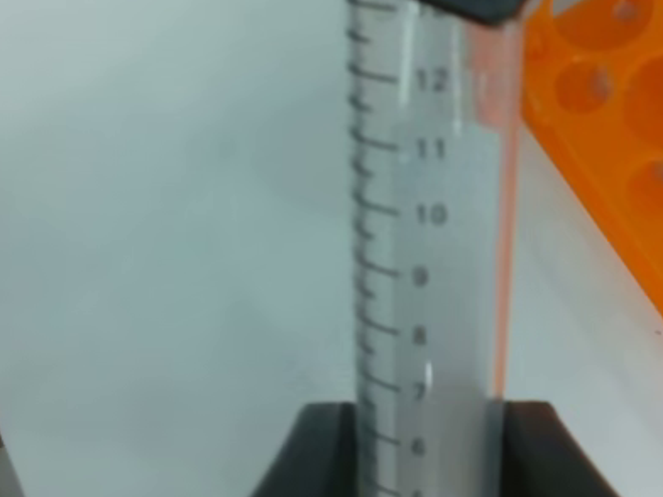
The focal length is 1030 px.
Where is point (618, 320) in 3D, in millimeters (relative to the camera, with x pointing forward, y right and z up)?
(292, 82, -21)

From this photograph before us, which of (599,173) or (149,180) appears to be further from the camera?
(149,180)

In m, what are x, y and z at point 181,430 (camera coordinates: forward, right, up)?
(0.300, -0.043, -0.052)

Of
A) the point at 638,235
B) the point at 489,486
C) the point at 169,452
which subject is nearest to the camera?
the point at 489,486

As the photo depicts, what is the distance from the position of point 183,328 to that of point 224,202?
0.129ft

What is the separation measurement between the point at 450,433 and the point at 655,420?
19.9 cm

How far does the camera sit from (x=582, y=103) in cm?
26.6

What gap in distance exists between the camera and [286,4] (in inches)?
12.48

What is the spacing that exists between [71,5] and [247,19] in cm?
6.0

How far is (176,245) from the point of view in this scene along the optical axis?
31.1cm

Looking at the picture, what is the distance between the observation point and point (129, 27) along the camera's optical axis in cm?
33.0

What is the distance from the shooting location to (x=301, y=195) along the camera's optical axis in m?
0.305

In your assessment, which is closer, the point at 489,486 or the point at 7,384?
the point at 489,486

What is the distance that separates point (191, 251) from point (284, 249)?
29mm

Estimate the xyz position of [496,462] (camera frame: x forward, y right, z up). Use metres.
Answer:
(0.109, 0.017, -0.023)

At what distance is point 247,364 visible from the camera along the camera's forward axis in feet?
0.982

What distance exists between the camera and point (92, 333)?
31.3 centimetres

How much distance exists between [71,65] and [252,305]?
0.328ft

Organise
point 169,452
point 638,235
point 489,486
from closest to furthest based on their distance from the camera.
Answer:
point 489,486 → point 638,235 → point 169,452

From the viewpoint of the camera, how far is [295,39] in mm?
314

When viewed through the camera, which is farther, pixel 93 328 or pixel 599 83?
pixel 93 328

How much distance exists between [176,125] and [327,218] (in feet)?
0.187

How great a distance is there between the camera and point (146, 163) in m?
0.319
